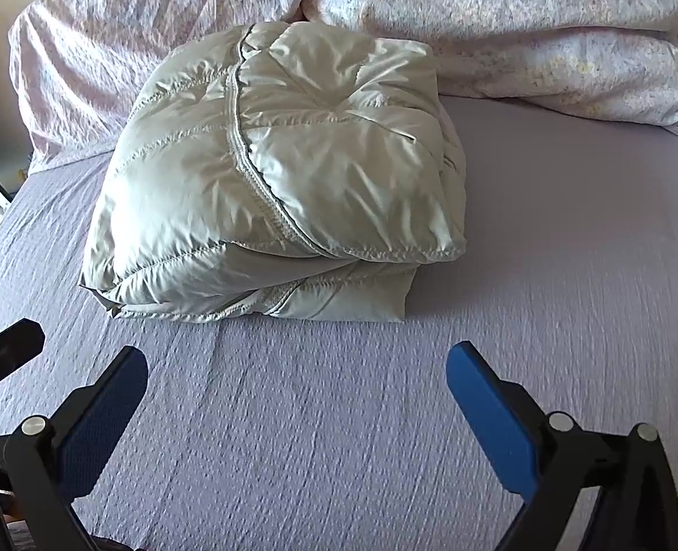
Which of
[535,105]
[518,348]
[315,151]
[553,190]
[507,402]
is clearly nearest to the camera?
[507,402]

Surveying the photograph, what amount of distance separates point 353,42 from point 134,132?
0.647 ft

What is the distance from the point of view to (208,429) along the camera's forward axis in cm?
22.8

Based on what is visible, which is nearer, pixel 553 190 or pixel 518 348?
pixel 518 348

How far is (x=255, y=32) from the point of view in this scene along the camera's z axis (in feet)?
0.874

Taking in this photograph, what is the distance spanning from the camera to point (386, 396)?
22.7cm

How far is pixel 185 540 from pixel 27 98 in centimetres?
67.2

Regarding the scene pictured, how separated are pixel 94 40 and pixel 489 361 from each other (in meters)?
0.565

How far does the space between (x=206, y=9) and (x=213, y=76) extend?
168 mm

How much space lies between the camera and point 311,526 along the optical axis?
0.614ft

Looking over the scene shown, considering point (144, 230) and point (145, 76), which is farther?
point (145, 76)

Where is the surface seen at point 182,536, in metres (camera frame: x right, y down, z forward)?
(-0.101, 0.188, 0.186)

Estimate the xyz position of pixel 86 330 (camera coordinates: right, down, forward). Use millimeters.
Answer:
(-241, 59, 282)

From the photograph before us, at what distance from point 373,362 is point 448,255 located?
0.090 meters

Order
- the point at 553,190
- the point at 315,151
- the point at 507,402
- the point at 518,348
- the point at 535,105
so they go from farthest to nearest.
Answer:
the point at 535,105, the point at 553,190, the point at 518,348, the point at 315,151, the point at 507,402

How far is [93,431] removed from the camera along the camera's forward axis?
6.9 centimetres

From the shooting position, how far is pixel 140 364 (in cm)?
9.9

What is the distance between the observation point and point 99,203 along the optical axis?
239 mm

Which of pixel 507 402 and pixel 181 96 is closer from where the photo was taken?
pixel 507 402

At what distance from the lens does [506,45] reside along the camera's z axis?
0.311m

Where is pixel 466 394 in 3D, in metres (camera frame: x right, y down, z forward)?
(0.040, 0.037, 0.101)

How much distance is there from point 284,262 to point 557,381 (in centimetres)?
20.0

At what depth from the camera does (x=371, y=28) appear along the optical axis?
0.322 m
